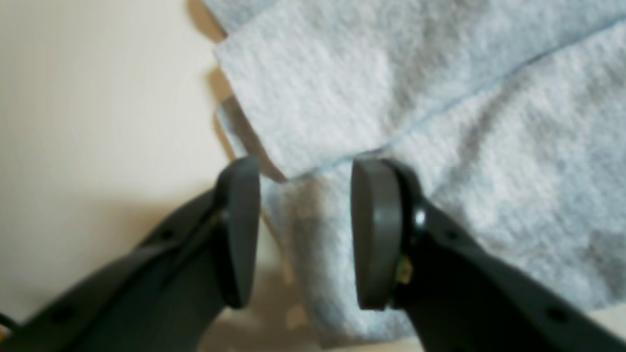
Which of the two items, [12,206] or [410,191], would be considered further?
[12,206]

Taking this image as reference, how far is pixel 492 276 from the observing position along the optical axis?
0.065 metres

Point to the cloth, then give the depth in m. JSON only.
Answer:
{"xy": [476, 110], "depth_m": 0.137}

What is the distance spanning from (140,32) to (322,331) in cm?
18.3

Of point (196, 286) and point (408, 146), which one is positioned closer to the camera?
point (196, 286)

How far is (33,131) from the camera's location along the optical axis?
0.780 feet

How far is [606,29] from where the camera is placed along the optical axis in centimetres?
11.7

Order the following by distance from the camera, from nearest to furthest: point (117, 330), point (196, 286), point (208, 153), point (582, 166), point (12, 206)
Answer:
point (117, 330) → point (196, 286) → point (582, 166) → point (208, 153) → point (12, 206)

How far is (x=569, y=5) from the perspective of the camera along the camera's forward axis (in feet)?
0.363

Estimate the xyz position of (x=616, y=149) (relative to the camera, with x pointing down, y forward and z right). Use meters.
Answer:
(-0.009, 0.121, 0.104)

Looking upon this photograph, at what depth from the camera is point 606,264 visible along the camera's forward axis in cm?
13.0

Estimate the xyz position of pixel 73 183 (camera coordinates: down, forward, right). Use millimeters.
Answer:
(5, 234, -158)

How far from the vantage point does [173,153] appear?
200 millimetres

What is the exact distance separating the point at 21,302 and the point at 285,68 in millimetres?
307

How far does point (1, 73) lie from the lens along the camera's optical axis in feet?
0.781

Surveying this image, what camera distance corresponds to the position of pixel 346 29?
0.135 metres

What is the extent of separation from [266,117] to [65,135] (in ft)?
0.532

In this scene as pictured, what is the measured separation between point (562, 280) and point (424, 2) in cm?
11.7
